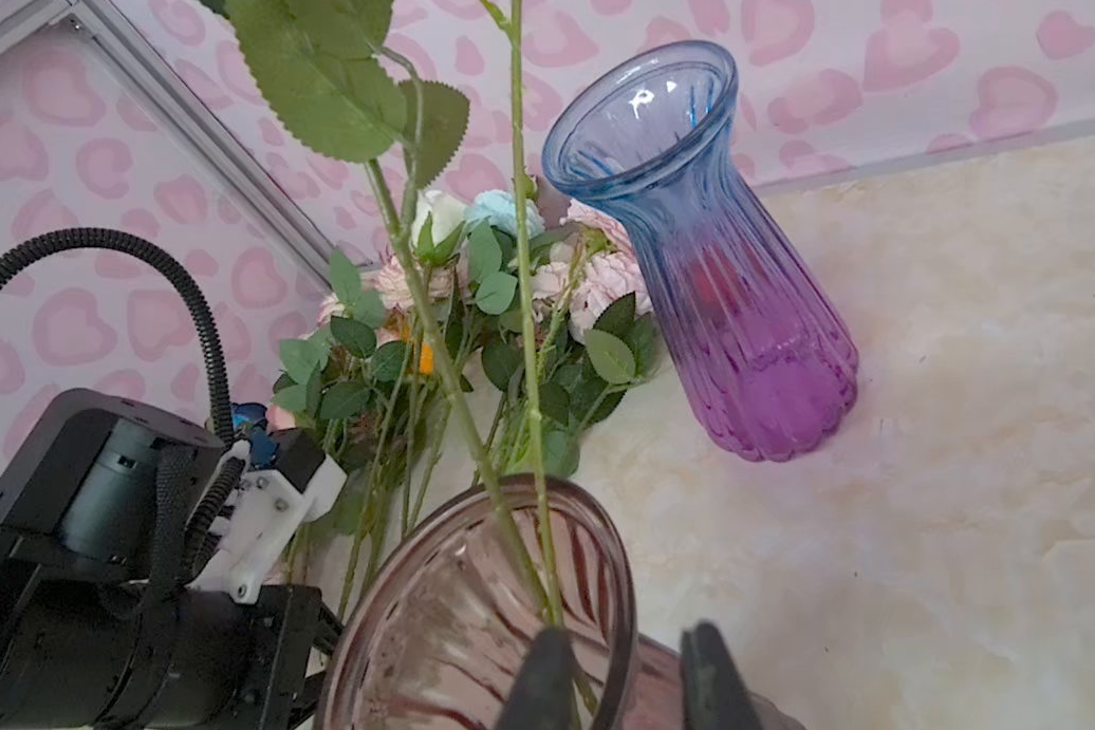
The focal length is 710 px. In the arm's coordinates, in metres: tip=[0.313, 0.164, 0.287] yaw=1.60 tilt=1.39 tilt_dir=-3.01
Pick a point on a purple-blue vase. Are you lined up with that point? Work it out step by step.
Purple-blue vase: at (715, 273)
Going straight down, the gripper lands: below the image
Offset right in the image ≈ -0.013 m
Offset up in the image ≈ 0.224 m
Image right, in the arm's axes = (cos(yaw), sin(yaw)) = (cos(1.60), sin(1.60)) = (-0.029, 1.000)
Image up, in the arm's axes = (-sin(yaw), cos(yaw)) = (-1.000, -0.029)
Move = offset right · image right + offset up · image up = -0.013 · (-0.029, 1.000) + 0.224 · (-1.000, -0.029) = (-0.224, -0.019) m
Goal = tip + move = (0.313, 0.164) + (-0.224, -0.019) = (0.089, 0.145) m
Distance to move = √((-0.224)² + (-0.019)²) = 0.225 m
Lined up (within 0.02 m)? 0.225 ≥ 0.02, so no
